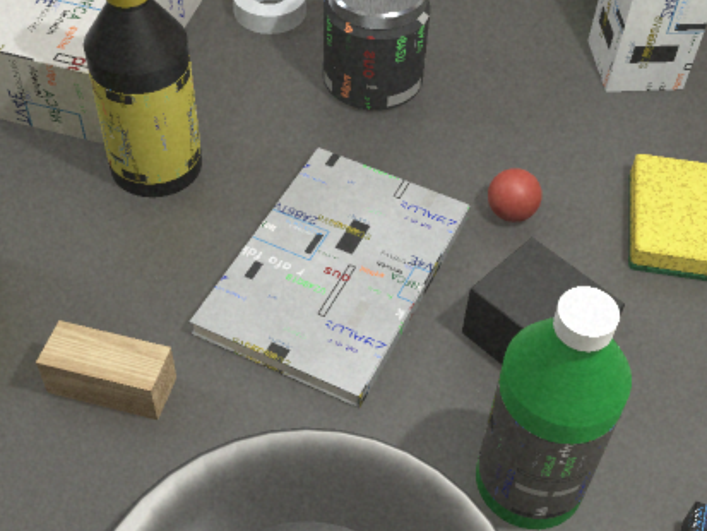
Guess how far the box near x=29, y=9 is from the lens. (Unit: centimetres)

About 79.1 cm.

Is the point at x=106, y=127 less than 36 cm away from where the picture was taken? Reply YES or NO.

NO.

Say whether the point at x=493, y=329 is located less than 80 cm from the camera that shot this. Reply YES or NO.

YES.

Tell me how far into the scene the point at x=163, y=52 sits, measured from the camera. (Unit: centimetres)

About 68.3 cm.

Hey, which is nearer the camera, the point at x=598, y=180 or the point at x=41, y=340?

The point at x=41, y=340.

